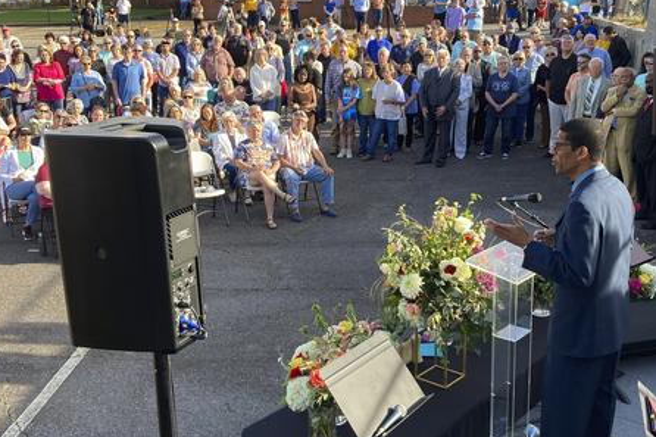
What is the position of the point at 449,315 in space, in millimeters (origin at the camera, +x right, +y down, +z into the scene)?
(784, 626, 5182)

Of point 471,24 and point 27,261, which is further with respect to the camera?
point 471,24

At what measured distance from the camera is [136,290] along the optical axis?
3.68 metres

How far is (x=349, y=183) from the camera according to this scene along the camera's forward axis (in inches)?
511

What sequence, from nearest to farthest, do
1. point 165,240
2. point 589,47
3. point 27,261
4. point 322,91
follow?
point 165,240 → point 27,261 → point 589,47 → point 322,91

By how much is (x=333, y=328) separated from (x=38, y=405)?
3.01 meters

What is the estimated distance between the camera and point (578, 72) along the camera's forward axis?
42.0 ft

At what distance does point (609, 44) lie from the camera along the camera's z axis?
15.1 m

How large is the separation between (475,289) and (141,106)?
7904mm

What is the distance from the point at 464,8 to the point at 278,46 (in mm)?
12453

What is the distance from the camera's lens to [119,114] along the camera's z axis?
1457cm

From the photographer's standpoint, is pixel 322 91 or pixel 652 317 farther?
pixel 322 91

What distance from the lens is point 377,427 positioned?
366cm

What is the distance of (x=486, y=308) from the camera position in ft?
17.2

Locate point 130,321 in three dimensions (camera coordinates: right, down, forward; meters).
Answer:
(-0.92, 0.48, 3.72)

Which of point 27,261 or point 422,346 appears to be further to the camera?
point 27,261

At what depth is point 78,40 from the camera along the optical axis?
17576 mm

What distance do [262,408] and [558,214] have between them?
6.30 metres

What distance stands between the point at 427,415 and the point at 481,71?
10.9m

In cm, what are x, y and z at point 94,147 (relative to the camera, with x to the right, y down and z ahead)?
(-102, -31, 349)

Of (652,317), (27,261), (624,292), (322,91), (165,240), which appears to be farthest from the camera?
(322,91)

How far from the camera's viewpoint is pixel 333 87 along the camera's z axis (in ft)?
50.8

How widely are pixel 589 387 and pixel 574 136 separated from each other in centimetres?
136
